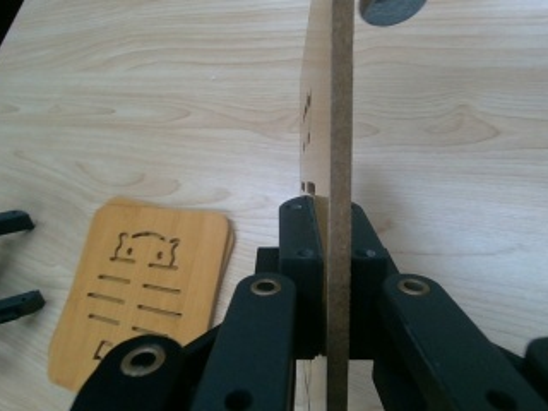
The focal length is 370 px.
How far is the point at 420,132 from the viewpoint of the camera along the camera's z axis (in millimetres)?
220

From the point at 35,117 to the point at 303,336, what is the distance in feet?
1.557

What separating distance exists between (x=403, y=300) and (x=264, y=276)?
0.089 ft

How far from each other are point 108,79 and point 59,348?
0.861 ft

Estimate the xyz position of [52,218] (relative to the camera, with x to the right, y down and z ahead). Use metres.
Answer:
(-0.212, 0.012, 0.362)

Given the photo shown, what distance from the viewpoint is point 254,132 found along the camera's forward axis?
27.8cm

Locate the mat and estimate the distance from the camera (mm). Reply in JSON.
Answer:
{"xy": [339, 129], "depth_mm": 66}

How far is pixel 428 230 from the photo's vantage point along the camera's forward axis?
20.1cm

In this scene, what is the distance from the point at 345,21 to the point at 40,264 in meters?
0.374

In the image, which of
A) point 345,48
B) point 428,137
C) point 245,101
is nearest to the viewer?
point 345,48

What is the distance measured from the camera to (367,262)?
0.076 metres

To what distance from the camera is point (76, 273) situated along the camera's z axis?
0.308m

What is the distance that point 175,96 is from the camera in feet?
1.093

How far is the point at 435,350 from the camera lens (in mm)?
55

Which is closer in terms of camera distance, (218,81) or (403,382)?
(403,382)

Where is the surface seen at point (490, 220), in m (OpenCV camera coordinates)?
(0.113, 0.008, 0.189)

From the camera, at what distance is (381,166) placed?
22.5cm

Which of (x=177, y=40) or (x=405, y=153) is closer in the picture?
(x=405, y=153)
